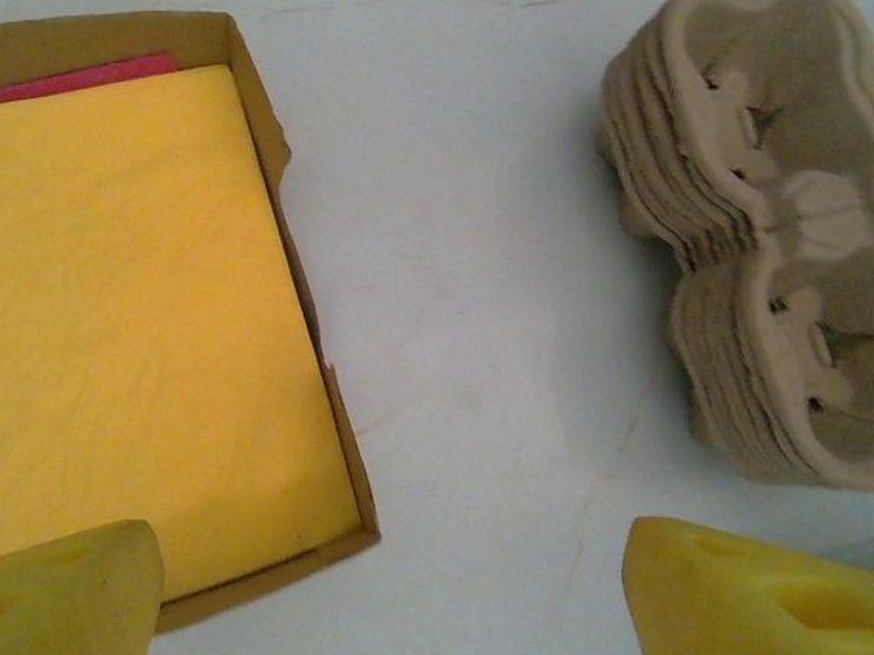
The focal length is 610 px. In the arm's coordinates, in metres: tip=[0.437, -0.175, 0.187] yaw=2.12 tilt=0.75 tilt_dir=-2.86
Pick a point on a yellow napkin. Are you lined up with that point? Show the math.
Yellow napkin: at (88, 312)
Spot straight below the gripper: (300, 518)
Gap right in the picture ≈ -0.084 m
Gap up in the picture ≈ 0.077 m
Picture right, in the arm's axes = (cos(yaw), sin(yaw)) = (cos(2.12), sin(2.12)) = (-0.522, 0.853)
Picture up, in the arm's axes = (-sin(yaw), cos(yaw)) = (-0.853, -0.522)
Move = gap right * picture right + gap up * picture up = -0.084 * (-0.522, 0.853) + 0.077 * (-0.853, -0.522) = (-0.022, -0.112) m
Goal = tip + move = (0.437, -0.175) + (-0.022, -0.112) = (0.415, -0.287) m
Distance to move = sqrt((-0.022)^2 + (-0.112)^2) = 0.114 m
Lined up (within 0.02 m)? 0.114 >= 0.02, so no
